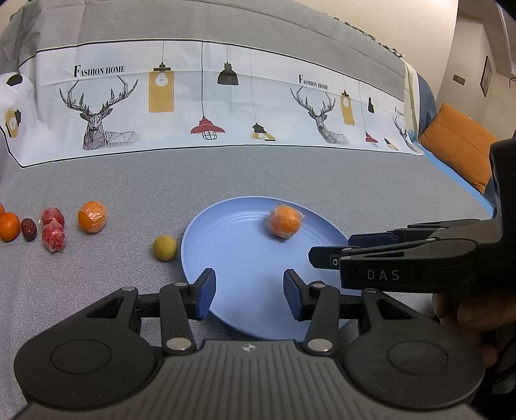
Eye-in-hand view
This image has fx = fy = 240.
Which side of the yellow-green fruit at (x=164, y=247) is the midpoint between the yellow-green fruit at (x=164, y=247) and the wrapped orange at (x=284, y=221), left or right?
Right

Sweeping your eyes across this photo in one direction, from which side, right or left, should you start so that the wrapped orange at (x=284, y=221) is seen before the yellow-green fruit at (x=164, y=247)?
Right

